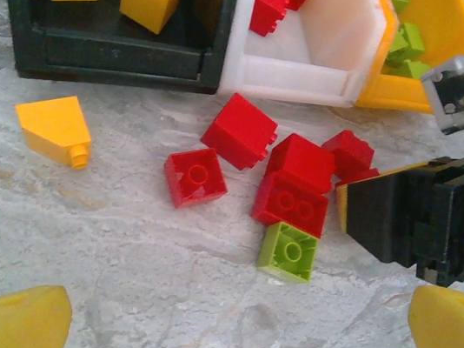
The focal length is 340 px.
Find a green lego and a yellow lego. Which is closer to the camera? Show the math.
Green lego: pixel (287, 257), depth ~ 22.4 cm
Yellow lego: pixel (53, 124), depth ~ 18.3 cm
Comparison: 18.3 < 22.4
Closer: yellow lego
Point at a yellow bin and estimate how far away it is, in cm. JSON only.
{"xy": [437, 9], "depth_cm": 33.1}
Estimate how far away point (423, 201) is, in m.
0.199
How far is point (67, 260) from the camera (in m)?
0.193
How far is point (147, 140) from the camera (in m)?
0.235
